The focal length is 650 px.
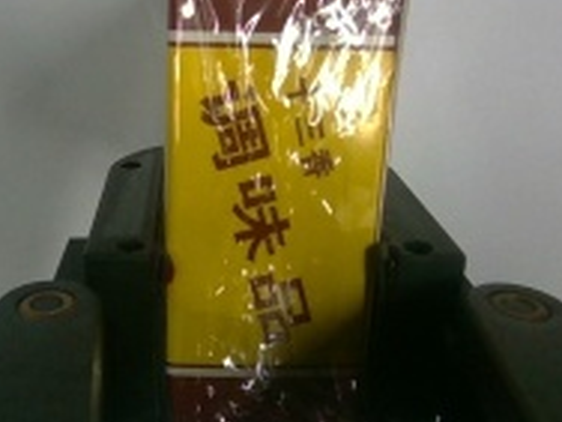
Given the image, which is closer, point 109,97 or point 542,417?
point 542,417

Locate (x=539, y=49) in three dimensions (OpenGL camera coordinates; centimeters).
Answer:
(7.7, 4.9, -20.8)

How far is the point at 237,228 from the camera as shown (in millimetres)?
78

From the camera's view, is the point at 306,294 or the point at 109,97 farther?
the point at 109,97

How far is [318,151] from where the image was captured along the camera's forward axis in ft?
0.251

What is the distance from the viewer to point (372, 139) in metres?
0.078

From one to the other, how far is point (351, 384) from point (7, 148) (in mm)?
143

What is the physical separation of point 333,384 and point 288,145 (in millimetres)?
31

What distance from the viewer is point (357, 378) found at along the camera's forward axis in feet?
0.274

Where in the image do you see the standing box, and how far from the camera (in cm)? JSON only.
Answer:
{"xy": [285, 169], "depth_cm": 7.6}

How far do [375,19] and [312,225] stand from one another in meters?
0.025

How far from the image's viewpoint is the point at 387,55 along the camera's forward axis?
0.076 metres

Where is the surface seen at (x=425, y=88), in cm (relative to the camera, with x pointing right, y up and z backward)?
(4.3, 3.8, -20.6)

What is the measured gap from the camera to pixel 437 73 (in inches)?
8.06

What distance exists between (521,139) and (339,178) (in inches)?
6.17

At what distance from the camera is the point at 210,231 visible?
7.8cm

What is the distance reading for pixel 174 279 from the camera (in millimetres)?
78
